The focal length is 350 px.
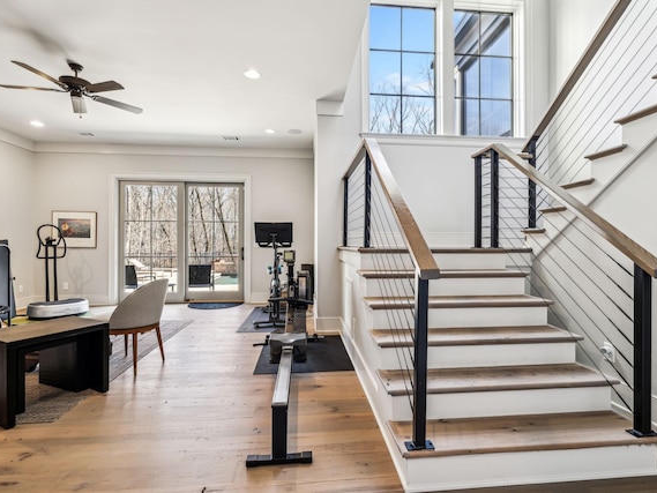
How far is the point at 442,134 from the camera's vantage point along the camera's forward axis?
4.32 meters

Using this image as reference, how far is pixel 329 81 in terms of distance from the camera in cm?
372

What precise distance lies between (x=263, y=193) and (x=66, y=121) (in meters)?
3.02

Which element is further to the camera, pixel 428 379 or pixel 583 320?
pixel 583 320

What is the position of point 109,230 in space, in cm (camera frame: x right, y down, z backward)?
(-386, -28, -617)

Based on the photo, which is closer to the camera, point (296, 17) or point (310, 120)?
point (296, 17)

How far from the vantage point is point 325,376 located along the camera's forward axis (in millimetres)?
2813

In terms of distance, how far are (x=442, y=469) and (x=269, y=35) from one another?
10.7 feet

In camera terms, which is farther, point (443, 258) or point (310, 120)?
point (310, 120)

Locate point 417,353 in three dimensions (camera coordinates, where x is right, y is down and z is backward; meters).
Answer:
(0.38, 0.46, -1.48)

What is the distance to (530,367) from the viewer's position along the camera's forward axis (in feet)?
6.79

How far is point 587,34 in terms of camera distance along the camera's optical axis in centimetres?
371

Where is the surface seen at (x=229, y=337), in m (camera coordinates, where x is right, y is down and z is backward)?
(-1.15, 1.06, -4.03)

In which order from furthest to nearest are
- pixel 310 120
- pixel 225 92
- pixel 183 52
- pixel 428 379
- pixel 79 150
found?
pixel 79 150 → pixel 310 120 → pixel 225 92 → pixel 183 52 → pixel 428 379

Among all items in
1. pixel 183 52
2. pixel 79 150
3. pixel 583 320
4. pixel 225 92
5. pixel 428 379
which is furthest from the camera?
pixel 79 150

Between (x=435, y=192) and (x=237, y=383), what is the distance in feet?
9.97

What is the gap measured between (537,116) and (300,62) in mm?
3151

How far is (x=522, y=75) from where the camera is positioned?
448cm

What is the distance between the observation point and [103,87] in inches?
125

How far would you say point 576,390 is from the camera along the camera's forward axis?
1862 millimetres

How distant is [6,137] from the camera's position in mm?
5501

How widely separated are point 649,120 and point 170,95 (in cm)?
445

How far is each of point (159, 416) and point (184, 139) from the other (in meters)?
4.81
